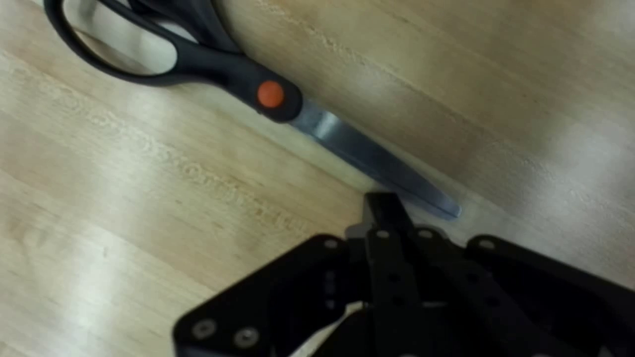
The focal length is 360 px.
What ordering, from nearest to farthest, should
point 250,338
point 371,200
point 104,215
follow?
1. point 250,338
2. point 371,200
3. point 104,215

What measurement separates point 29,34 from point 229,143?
0.342 feet

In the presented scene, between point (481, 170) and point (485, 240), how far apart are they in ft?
0.188

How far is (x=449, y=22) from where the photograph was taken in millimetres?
160

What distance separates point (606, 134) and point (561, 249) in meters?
0.056

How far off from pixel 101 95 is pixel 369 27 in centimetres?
12.7

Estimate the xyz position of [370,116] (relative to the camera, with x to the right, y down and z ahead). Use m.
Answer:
(0.024, -0.029, 0.167)

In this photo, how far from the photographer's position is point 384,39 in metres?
0.162

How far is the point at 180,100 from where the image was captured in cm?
16.9

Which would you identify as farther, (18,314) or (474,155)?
(18,314)

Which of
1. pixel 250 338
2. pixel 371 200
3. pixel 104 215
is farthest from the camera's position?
pixel 104 215

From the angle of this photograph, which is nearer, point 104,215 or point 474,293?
point 474,293

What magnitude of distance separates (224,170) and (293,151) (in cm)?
3.4

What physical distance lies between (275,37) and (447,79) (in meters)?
0.080

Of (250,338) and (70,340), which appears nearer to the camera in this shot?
(250,338)

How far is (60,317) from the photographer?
187 mm

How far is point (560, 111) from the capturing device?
164mm

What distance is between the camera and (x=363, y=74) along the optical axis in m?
0.165

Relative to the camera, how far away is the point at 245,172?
0.567ft

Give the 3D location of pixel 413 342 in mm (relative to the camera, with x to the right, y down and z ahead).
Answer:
(19, 32, 72)

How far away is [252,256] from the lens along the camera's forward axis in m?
0.178

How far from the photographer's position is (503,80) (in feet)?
0.534

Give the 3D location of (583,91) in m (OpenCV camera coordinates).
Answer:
(0.118, -0.039, 0.162)
